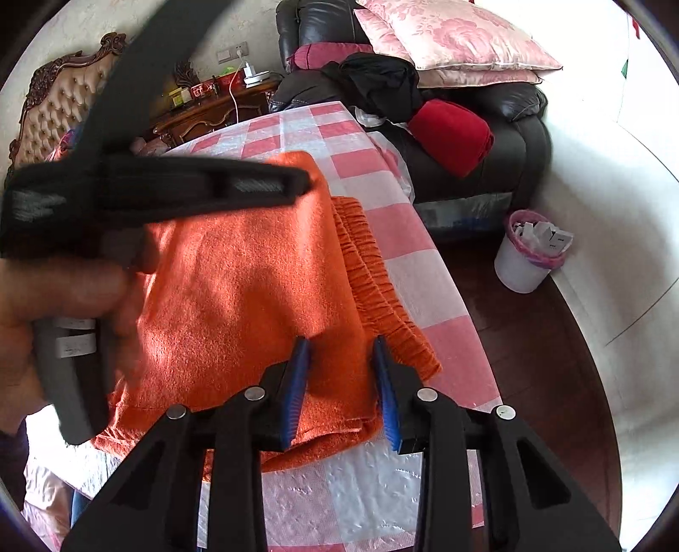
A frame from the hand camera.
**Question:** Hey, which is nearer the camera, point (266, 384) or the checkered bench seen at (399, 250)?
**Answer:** Should be point (266, 384).

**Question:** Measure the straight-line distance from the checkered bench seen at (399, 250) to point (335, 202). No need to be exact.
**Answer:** Somewhere around 0.06 meters.

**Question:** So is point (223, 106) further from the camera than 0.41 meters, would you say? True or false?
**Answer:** true

